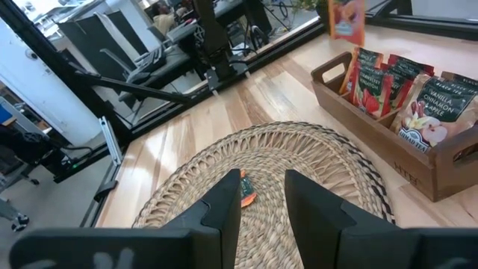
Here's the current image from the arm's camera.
**Question:** Work out how far the wooden tray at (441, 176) is from the camera's viewpoint. Give it in centimeters. Answer in JSON.
**Answer:** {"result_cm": 19.9}

**Question:** How far do I need to slide sideways to line up with the wooden tray? Give it in centimeters. Answer in JSON. Count right as positive.
**Answer:** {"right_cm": 15.5}

